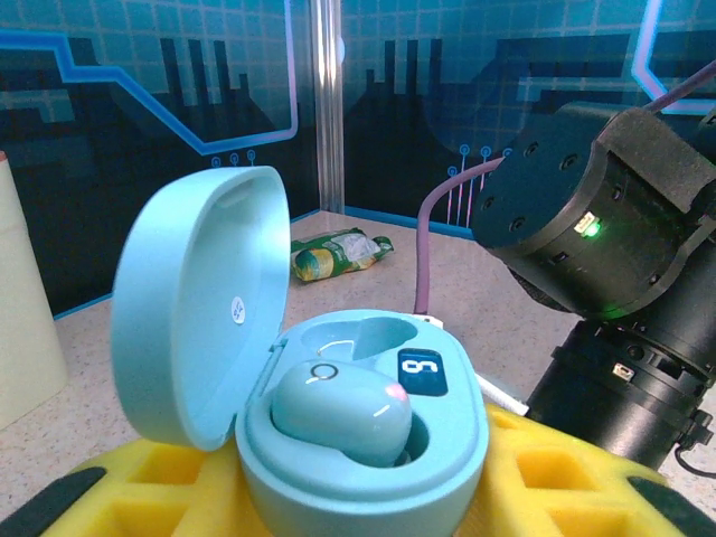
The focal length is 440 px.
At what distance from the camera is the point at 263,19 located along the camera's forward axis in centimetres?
68.6

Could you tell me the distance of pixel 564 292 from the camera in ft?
0.536

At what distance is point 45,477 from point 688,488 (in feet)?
1.425

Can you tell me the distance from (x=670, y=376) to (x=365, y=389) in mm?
166

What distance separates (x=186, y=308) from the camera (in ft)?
0.217

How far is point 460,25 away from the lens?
66.8cm

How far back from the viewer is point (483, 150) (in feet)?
2.351

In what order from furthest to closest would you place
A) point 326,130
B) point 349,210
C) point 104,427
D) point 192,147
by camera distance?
point 349,210 > point 326,130 > point 192,147 > point 104,427

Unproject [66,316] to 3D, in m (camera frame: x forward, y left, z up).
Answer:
(0.498, 0.336, -0.056)

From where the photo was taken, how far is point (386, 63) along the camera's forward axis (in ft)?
2.477

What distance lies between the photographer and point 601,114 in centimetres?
14.9

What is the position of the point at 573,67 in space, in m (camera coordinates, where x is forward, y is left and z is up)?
(0.606, -0.303, 0.281)

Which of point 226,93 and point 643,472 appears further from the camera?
point 226,93

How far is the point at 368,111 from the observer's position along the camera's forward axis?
808 millimetres

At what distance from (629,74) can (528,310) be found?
1.170 ft

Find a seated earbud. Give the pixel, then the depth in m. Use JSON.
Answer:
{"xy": [341, 408], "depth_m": 0.060}

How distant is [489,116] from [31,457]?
0.698 m

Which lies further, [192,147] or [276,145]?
[276,145]

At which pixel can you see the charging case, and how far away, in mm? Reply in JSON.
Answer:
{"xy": [369, 470], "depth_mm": 55}
